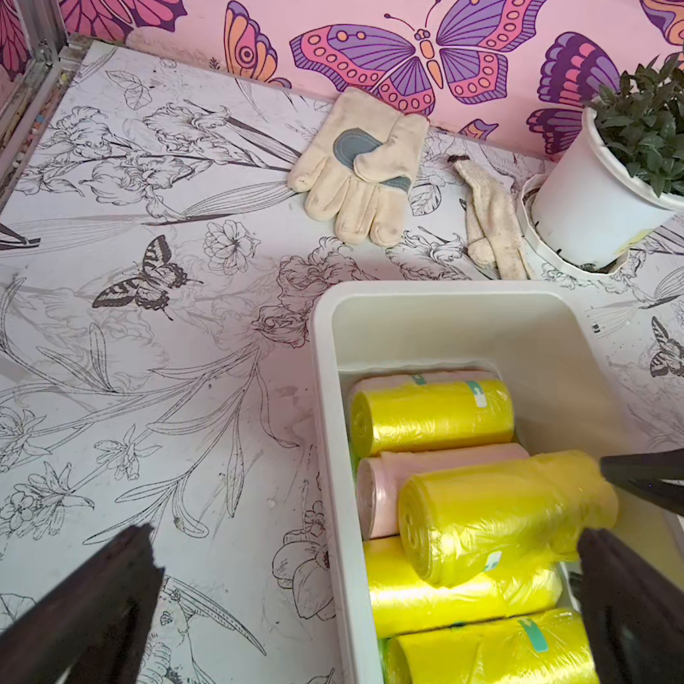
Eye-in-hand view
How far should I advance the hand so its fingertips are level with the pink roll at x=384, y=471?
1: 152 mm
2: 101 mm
1
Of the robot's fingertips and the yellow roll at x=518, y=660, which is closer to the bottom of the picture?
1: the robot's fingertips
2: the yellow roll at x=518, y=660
2
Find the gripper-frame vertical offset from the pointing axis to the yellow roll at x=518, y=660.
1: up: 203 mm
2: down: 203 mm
2
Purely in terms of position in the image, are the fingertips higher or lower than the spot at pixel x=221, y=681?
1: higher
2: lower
1
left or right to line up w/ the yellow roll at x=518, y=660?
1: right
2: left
1
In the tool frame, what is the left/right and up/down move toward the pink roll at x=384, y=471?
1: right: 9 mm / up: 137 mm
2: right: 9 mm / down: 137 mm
2
